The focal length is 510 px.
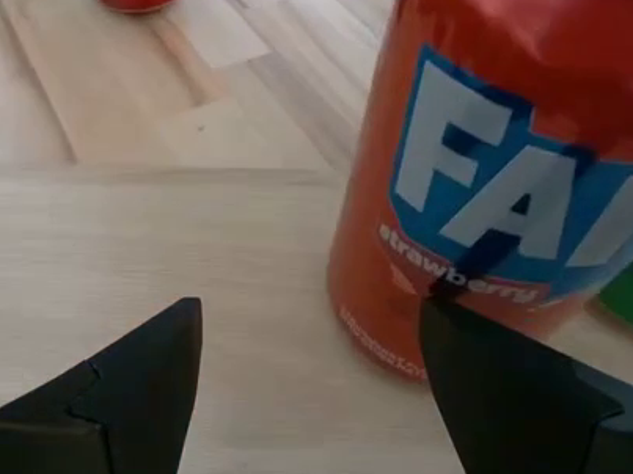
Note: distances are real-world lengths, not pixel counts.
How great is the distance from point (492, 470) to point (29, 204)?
0.169m

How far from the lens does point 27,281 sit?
0.159 m

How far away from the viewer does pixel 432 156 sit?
9.4 cm

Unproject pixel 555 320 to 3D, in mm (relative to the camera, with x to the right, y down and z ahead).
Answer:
(54, 19, 122)

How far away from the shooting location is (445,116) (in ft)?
0.288

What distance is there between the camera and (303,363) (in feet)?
0.508

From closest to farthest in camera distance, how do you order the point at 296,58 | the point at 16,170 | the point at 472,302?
the point at 472,302 < the point at 16,170 < the point at 296,58

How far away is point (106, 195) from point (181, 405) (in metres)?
0.120

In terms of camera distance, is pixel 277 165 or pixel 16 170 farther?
pixel 277 165

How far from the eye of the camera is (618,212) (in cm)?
8.9

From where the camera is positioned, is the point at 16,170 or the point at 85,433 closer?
the point at 85,433

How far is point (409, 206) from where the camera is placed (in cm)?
10.5

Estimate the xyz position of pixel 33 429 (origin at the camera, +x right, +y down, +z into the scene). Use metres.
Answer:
(-0.025, 0.017, 0.042)

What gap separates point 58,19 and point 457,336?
33.7 centimetres

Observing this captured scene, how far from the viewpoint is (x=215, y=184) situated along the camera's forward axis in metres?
0.192

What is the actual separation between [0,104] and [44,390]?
0.265 m

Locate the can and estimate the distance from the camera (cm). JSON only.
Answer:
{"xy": [525, 146], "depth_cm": 8.3}

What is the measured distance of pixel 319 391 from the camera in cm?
15.0
